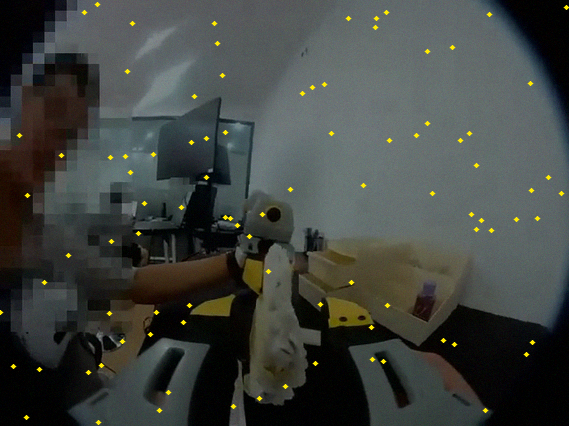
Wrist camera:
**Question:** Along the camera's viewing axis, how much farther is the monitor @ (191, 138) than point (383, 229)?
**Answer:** 21.4 cm.

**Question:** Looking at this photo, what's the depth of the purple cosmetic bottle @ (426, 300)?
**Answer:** 23.7 cm.

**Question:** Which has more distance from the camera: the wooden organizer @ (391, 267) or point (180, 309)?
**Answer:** The wooden organizer @ (391, 267).

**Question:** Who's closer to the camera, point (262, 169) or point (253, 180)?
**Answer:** Point (262, 169).

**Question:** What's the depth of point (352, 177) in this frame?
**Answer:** 76.2 cm.

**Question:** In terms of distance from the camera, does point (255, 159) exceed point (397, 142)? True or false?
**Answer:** True.

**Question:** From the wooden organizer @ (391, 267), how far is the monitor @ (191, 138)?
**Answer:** 98.1 cm.

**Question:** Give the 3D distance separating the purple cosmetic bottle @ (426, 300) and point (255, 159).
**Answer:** 252.9 cm.

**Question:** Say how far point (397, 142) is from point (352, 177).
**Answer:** 27.1 cm.

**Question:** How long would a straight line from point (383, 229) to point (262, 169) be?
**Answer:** 173.1 cm.

